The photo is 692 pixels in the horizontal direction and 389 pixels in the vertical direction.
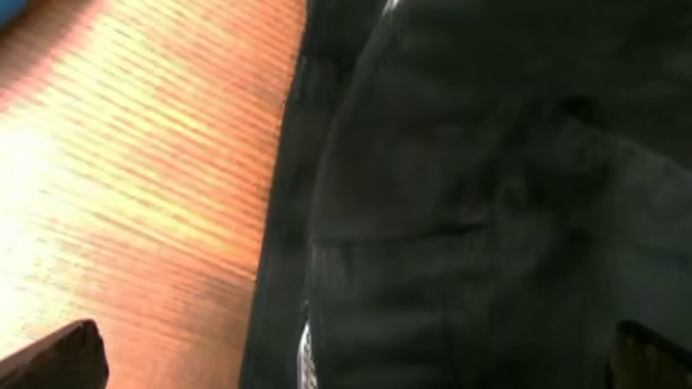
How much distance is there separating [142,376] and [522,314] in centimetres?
11.8

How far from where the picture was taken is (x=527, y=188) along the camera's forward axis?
158 mm

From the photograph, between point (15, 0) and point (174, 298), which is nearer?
point (15, 0)

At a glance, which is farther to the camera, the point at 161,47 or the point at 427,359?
the point at 427,359

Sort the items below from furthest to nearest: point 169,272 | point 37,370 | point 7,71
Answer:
1. point 169,272
2. point 7,71
3. point 37,370

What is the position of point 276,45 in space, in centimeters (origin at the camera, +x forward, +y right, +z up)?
(13.7, -1.8, 4.0)

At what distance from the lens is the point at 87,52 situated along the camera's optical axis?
0.428ft

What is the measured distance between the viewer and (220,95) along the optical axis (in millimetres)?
139

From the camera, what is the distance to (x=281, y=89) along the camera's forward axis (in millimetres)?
141

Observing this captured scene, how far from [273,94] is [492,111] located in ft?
0.200

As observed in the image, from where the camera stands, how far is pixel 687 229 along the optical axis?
17.0 cm

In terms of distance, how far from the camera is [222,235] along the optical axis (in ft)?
0.489

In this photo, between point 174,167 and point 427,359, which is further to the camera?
point 427,359

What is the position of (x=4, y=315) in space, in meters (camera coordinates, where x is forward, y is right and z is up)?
(0.145, -0.093, -0.033)

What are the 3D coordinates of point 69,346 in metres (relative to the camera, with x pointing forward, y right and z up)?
(0.087, -0.045, -0.025)

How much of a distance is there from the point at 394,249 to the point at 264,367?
2.04 inches

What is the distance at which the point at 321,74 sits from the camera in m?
0.138

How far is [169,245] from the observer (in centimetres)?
14.7

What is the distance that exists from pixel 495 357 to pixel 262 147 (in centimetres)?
10.0

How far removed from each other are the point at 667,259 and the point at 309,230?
0.398 ft

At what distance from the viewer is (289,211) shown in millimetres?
147

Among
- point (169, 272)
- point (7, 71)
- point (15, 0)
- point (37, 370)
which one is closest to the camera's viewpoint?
point (37, 370)

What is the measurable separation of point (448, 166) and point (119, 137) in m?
0.090
